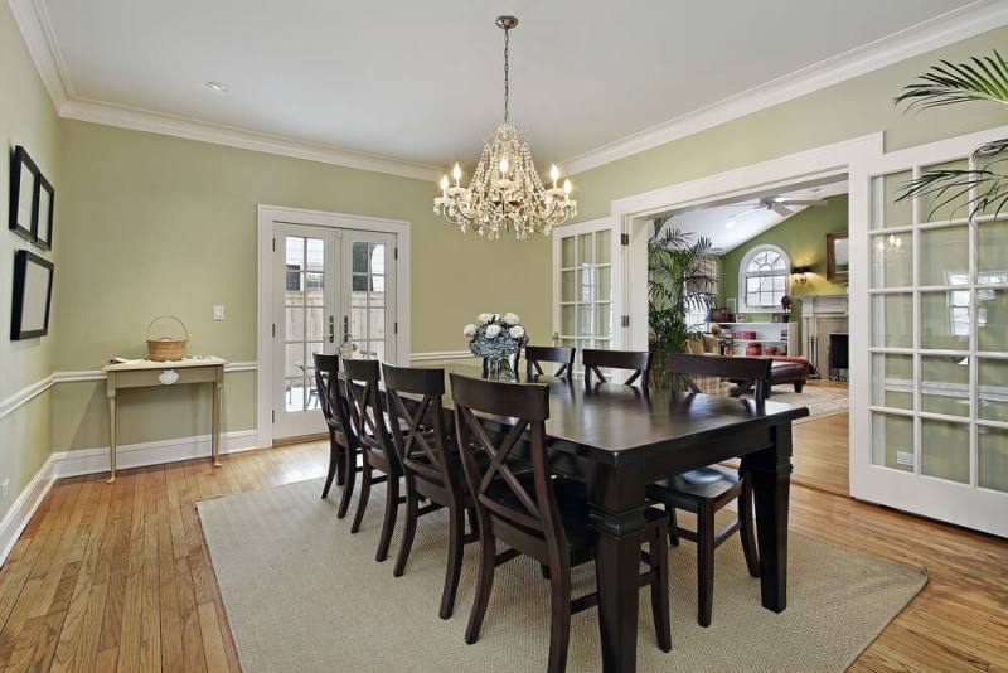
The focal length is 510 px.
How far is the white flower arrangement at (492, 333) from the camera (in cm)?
276.6
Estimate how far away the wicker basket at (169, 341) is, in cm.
369.5
